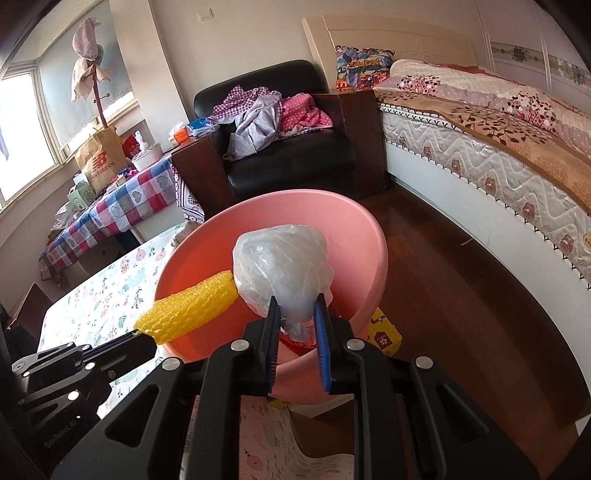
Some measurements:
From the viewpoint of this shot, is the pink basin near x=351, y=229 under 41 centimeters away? yep
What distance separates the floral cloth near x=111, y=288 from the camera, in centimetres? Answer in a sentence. The depth is 29.7 centimeters.
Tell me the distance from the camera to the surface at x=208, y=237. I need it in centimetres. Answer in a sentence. The depth is 26.9 centimeters.
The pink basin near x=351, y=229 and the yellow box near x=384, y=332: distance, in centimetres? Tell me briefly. Around 21.5 centimeters.
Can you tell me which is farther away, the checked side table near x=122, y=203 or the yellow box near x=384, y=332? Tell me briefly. Farther: the checked side table
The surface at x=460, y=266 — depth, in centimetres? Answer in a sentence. The surface at x=460, y=266 sits about 67.4 centimeters away.
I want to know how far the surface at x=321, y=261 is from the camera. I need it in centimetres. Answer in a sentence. It's roughly 12.1 centimeters from the lens.
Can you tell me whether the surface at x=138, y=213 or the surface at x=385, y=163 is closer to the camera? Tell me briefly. Should be the surface at x=138, y=213.
